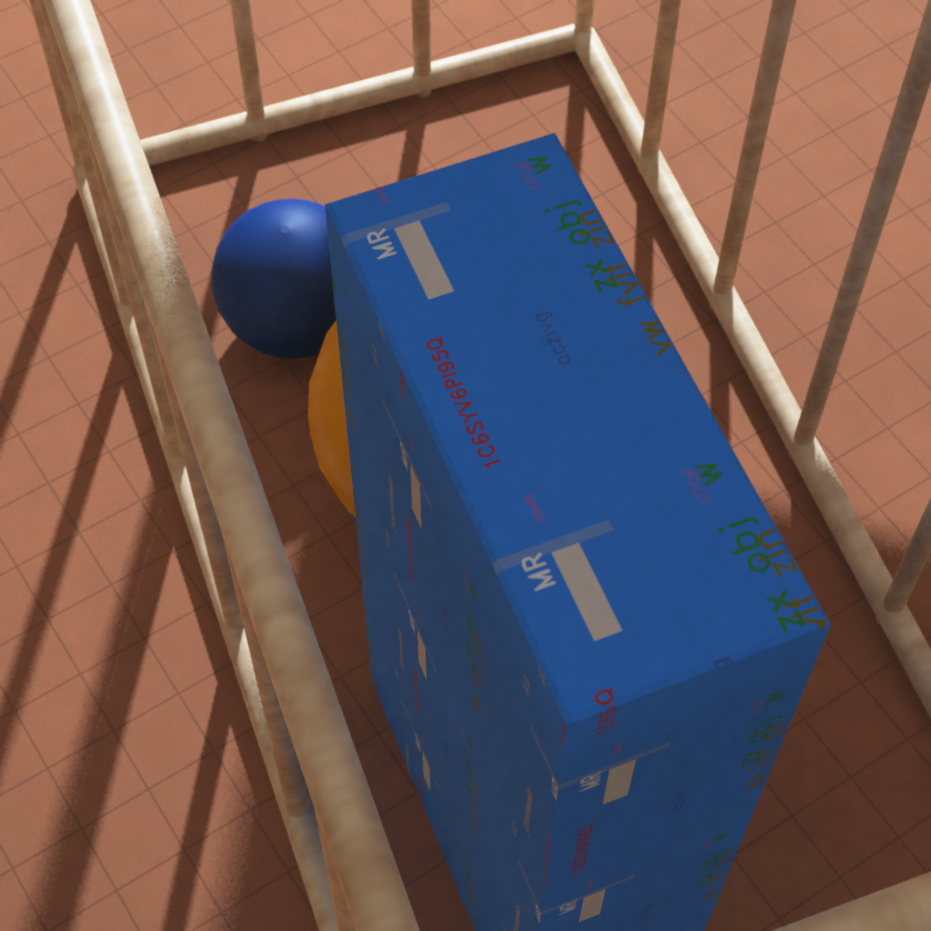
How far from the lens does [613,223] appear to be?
486mm

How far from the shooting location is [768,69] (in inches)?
15.47

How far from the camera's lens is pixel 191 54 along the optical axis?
517mm

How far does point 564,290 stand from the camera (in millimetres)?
258

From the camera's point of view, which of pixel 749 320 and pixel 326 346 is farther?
pixel 749 320

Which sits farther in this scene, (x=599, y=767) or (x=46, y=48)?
(x=46, y=48)

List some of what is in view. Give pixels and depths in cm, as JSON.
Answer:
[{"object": "ball", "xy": [276, 278], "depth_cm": 43.2}]

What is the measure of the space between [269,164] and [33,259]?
6.9 centimetres

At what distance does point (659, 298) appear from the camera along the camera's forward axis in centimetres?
47.3

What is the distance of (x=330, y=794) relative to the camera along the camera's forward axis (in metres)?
0.229

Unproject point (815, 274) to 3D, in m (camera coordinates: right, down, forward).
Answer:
(0.093, -0.051, 0.478)

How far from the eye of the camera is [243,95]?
1.669ft

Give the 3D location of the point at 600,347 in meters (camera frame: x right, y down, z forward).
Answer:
(0.019, -0.017, 0.254)

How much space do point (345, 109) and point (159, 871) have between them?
21.8 centimetres

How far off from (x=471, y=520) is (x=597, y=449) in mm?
20

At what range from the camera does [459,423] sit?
0.247m

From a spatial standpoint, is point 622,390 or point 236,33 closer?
point 622,390

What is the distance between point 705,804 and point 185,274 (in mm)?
114
